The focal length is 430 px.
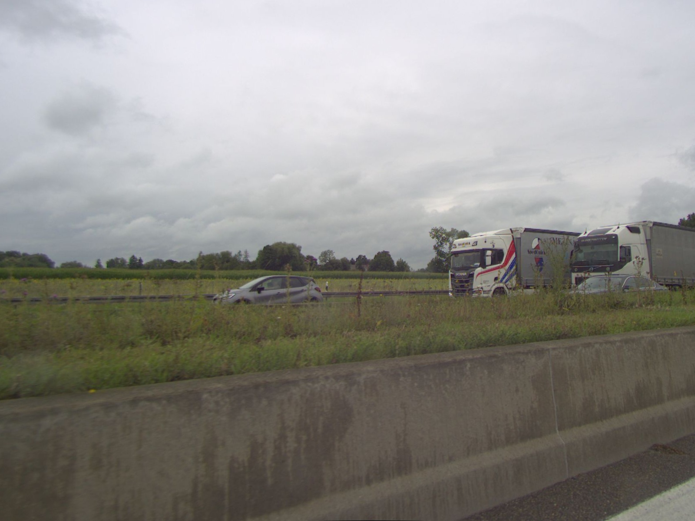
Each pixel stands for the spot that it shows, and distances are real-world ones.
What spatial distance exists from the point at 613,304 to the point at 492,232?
15.5m

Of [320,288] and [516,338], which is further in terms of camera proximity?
[320,288]

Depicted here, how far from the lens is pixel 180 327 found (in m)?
3.77

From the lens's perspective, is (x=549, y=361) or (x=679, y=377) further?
(x=679, y=377)

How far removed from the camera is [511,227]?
21978 millimetres

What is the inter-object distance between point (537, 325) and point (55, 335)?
155 inches

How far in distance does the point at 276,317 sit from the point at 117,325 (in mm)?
1432

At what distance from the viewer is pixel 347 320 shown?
4.34m

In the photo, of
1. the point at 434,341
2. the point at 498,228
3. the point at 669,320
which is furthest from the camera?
the point at 498,228

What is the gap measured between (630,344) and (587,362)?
0.64m

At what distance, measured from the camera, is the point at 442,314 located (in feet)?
16.2

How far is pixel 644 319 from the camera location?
4.32 metres

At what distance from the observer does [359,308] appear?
5.35 m

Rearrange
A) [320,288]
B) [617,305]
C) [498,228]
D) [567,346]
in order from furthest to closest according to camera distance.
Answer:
1. [498,228]
2. [320,288]
3. [617,305]
4. [567,346]

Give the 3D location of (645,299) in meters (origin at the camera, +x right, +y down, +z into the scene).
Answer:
(4.97, 0.63, 6.82)

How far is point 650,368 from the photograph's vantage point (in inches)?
147

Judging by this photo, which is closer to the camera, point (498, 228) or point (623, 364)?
point (623, 364)

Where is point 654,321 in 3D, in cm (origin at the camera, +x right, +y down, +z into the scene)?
(328, 62, 435)

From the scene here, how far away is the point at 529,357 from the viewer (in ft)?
9.97

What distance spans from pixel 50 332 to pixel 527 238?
2245 centimetres

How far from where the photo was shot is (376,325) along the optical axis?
439 cm

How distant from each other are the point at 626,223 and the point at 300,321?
70.8ft

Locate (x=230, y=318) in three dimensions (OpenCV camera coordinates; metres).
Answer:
(-1.17, 0.55, 4.37)
